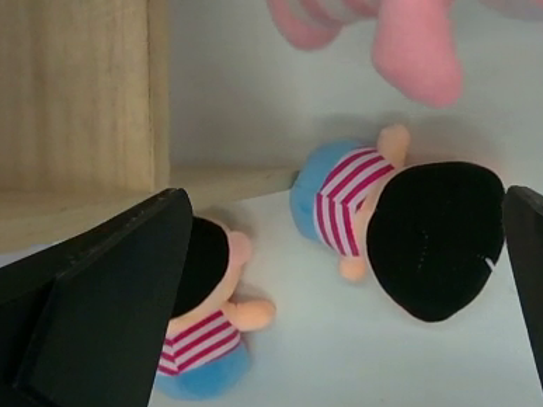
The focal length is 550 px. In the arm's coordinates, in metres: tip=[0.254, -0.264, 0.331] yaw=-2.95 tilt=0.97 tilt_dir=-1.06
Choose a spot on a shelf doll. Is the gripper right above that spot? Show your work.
Shelf doll: at (204, 359)
Spot straight below the gripper: (513, 166)
Gap right in the picture ≈ -0.249 m
Gap up in the picture ≈ -0.169 m
Picture right, in the arm's axes = (cos(yaw), sin(yaw)) = (cos(-2.95), sin(-2.95)) = (-0.982, -0.190)
Picture up, in the arm's axes = (-sin(yaw), cos(yaw)) = (0.190, -0.982)
Move = gap right × picture right + gap up × picture up = -0.249 × (-0.982, -0.190) + (-0.169) × (0.190, -0.982) = (0.212, 0.213) m
Target = tip + move = (0.254, -0.264) + (0.212, 0.213) = (0.466, -0.051) m
Distance to move = √(0.212² + 0.213²) = 0.301 m
Lined up (within 0.02 m)? 0.301 ≥ 0.02, so no
